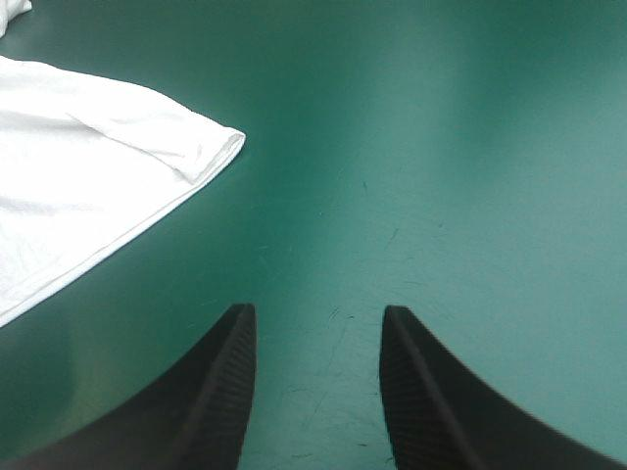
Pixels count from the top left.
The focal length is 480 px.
additional distance the spot at (202, 320) beyond the spot at (126, 448) (cm) = 32.9
the spot at (313, 186) distance to camera (cm) = 43.9
depth order the spot at (73, 397) vs the spot at (226, 74) - farther = spot at (226, 74)
additional distance the spot at (407, 20) beyond the spot at (212, 288) (cm) = 12.3
